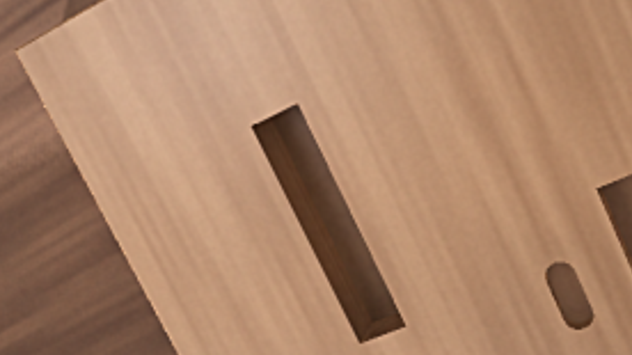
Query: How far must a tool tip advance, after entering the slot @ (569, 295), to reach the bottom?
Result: 0.004 m.
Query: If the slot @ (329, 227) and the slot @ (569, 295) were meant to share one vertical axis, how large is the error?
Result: 0.049 m.
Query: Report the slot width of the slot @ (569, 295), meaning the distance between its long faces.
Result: 0.006 m.
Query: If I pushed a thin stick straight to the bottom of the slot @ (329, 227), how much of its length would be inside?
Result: 0.012 m.
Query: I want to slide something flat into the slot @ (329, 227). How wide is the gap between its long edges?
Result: 0.011 m.
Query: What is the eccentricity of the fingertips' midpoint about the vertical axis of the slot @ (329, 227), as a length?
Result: 0.030 m.
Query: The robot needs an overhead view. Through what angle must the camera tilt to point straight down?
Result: 21°.
